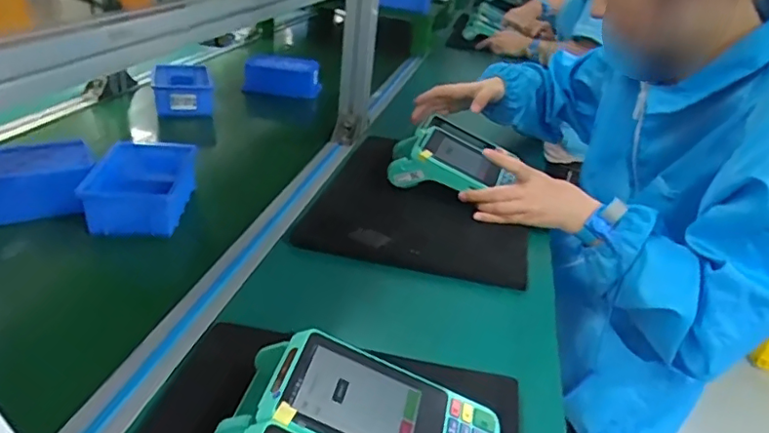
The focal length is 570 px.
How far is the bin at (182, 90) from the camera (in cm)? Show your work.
Edges: (152, 88), (213, 88)
Real span ≈ 10.3 cm
Span in the image = 213 - 152 = 61 px
Depth = focal length · real span / span in the image = 570 · 10.3 / 61 = 96.2 cm
